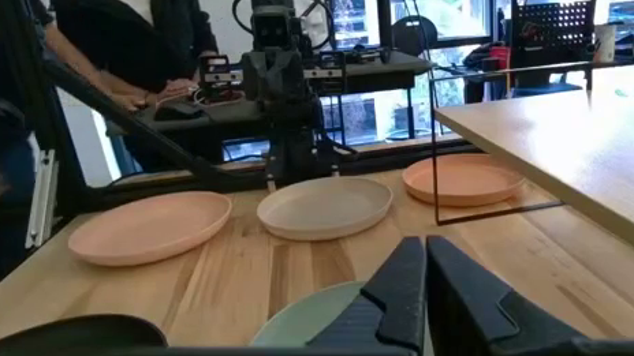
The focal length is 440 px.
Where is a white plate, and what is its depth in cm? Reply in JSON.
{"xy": [327, 209], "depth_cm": 63.6}
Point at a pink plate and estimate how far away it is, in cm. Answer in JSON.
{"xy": [148, 231], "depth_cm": 61.0}
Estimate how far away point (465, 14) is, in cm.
336.0
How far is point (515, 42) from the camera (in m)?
2.196
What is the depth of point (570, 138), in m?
0.346
